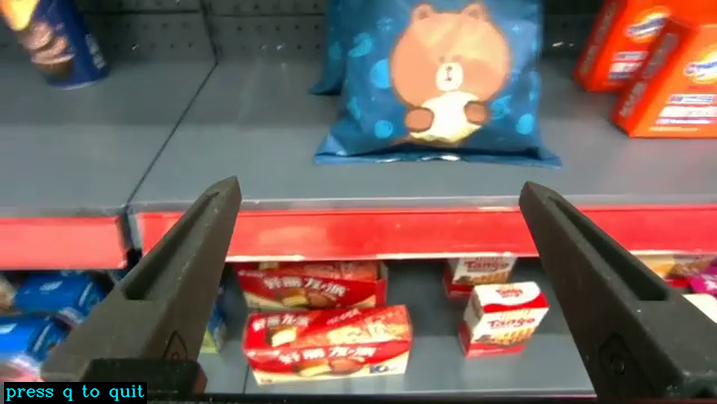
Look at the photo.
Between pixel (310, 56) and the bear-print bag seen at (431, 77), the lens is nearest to the bear-print bag seen at (431, 77).
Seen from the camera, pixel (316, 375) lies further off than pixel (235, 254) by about 265 mm.
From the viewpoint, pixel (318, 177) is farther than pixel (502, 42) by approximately 46 mm.
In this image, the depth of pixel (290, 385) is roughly 559 mm.
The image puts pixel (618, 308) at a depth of 77 mm.
